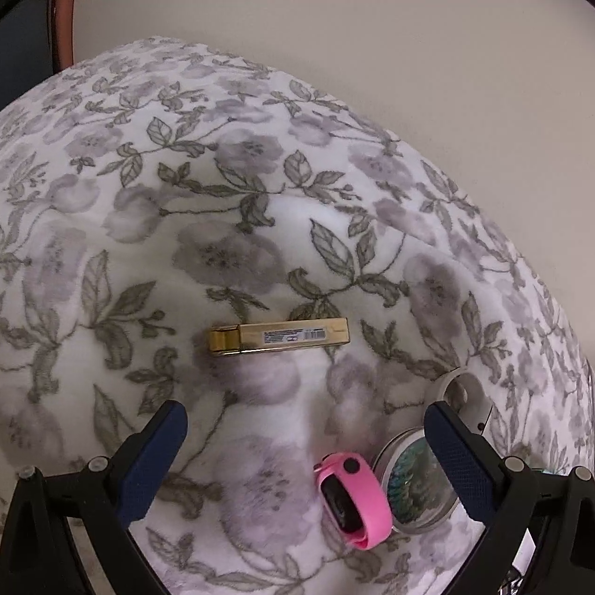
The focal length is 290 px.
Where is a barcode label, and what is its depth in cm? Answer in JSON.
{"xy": [279, 336], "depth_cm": 16.0}
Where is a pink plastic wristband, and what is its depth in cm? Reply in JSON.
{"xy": [352, 497], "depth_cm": 11.6}
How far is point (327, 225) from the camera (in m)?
0.220
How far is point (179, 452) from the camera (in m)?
0.141
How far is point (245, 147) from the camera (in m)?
0.229
